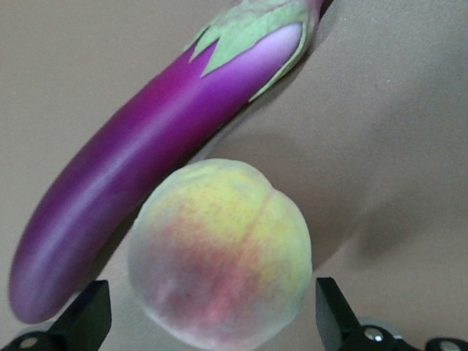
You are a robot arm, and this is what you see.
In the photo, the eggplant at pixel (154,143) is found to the left of the gripper.
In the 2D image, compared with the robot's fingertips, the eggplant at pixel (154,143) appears higher.
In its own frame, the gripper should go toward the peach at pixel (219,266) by 0.005m to the right and 0.027m up.
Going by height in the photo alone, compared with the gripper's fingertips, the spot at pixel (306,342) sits lower.
